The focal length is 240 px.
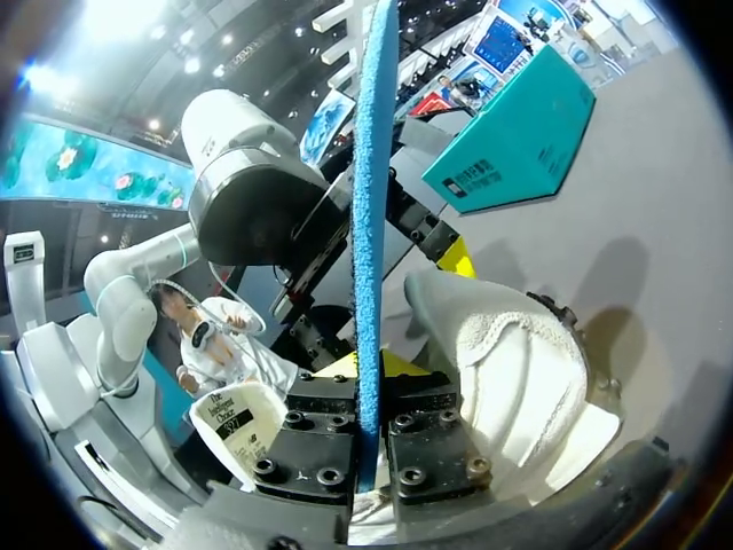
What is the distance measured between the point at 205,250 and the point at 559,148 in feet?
1.322

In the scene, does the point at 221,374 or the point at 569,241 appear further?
the point at 221,374

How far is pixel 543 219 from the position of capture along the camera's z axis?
24.6 cm

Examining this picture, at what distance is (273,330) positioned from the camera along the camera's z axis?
2.594 m

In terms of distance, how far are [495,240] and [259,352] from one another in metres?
1.202

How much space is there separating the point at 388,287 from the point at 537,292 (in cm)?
56.1

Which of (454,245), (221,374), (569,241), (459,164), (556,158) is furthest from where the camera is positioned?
(221,374)

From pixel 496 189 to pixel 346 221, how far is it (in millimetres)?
325

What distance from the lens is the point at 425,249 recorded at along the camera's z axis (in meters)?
0.128

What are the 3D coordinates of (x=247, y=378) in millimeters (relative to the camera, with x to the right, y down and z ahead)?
(-629, 582, 1019)

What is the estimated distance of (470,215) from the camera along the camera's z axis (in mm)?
524

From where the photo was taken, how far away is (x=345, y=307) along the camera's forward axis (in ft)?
8.501

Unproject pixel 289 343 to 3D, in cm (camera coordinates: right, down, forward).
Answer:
(-91.5, 87.4, 248.0)

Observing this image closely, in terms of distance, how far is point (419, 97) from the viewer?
16.868 ft

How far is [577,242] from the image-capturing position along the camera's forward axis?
168mm

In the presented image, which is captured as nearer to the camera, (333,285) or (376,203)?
(376,203)

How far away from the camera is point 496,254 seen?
30.5 cm

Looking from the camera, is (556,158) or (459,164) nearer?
(556,158)

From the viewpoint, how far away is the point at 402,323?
1.421 feet

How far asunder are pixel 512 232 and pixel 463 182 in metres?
0.177

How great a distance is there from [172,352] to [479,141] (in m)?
6.032

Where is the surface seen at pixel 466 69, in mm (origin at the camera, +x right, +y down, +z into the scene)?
(2598, -5344, 4697)

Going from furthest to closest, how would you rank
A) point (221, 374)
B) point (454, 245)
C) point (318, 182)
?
point (221, 374), point (318, 182), point (454, 245)
